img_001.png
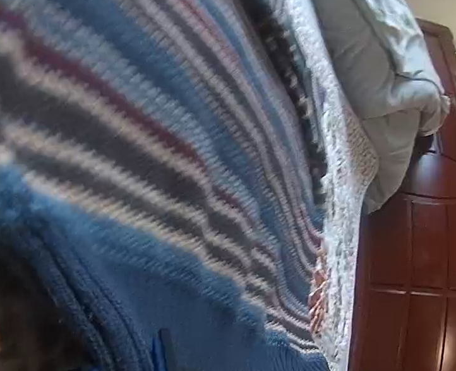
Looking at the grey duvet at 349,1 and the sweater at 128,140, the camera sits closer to the sweater.
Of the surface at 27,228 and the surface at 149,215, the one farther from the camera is the surface at 149,215.
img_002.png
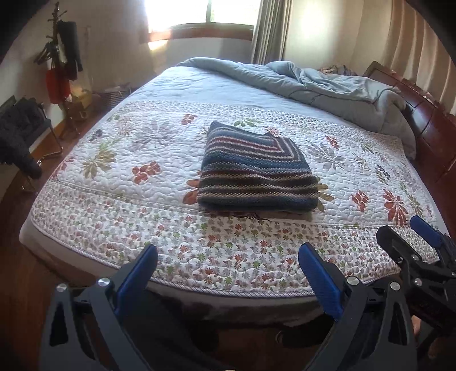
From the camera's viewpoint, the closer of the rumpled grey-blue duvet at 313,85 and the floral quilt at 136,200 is the floral quilt.
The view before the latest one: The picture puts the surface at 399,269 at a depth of 127 cm.
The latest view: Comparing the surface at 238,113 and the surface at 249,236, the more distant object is the surface at 238,113.
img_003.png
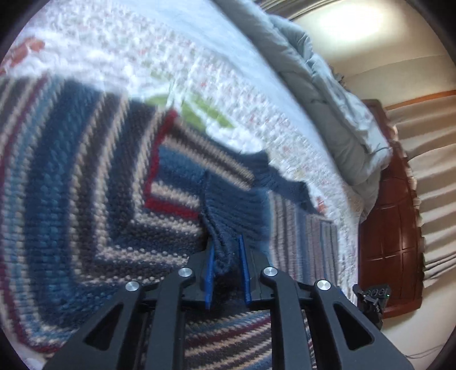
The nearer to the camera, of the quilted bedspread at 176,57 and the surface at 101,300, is the surface at 101,300.
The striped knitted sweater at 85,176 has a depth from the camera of 8 cm.
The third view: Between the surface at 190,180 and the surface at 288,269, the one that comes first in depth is the surface at 190,180.
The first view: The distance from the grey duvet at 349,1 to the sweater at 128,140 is 98 cm.
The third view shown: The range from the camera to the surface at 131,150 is 11 cm.
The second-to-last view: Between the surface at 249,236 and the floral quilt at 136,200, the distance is 26 cm.
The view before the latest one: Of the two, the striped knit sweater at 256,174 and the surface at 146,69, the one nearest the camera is the striped knit sweater at 256,174.
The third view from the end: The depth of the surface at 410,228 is 133 cm.
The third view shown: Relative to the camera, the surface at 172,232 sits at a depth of 12 cm.
